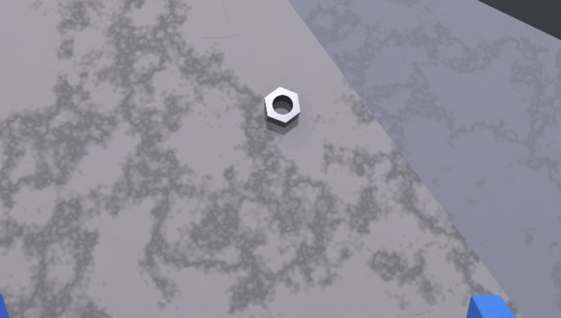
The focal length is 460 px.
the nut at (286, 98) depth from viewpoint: 276 mm
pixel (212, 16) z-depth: 292 mm
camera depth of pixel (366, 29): 298 mm
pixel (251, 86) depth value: 283 mm
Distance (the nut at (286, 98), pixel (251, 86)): 24 mm
